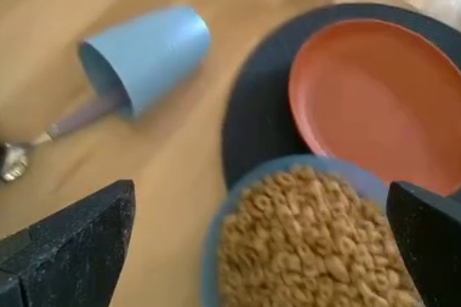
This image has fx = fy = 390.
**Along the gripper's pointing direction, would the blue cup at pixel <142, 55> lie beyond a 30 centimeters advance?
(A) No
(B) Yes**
(A)

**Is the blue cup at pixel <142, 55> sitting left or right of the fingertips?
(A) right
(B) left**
(B)

